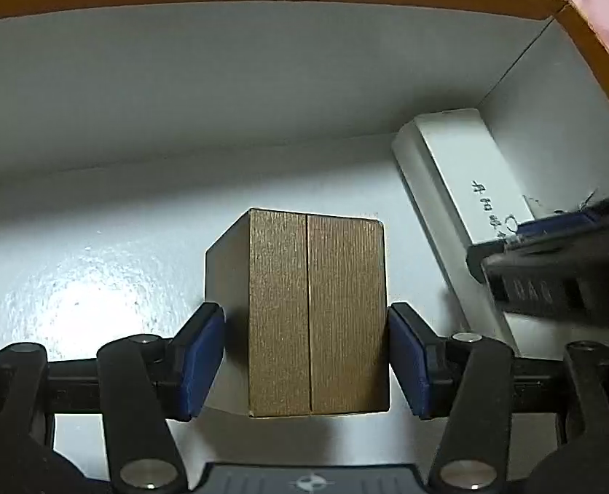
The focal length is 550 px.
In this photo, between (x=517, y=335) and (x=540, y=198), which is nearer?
(x=517, y=335)

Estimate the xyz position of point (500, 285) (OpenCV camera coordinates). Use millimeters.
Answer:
(64, 14, 171)

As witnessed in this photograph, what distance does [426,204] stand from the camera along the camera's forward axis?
0.889 feet

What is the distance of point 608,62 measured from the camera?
0.712ft

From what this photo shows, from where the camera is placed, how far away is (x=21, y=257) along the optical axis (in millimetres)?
207

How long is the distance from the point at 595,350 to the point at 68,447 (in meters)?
0.180

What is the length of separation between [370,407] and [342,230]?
0.048m

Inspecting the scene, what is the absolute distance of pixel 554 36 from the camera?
0.239 meters

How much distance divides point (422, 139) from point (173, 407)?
0.203m

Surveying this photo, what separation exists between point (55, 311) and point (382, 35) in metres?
0.175

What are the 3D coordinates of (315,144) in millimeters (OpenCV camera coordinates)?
(6, -53, 276)

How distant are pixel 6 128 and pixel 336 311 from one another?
14.2 centimetres

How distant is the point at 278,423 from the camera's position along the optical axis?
8.49 inches

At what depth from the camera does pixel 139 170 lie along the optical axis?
0.239 metres

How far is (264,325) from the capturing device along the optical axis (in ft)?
0.442

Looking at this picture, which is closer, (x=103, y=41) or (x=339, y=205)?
(x=103, y=41)

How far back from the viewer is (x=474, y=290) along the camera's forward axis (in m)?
0.252

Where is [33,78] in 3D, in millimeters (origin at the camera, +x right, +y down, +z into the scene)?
(-94, -55, 163)

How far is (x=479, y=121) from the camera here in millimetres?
287

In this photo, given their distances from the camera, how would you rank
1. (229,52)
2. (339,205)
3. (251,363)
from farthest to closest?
(339,205) > (229,52) > (251,363)

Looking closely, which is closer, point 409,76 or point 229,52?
point 229,52

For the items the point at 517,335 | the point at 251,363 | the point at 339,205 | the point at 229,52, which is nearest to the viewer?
the point at 251,363

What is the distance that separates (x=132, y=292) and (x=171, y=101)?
0.080 meters
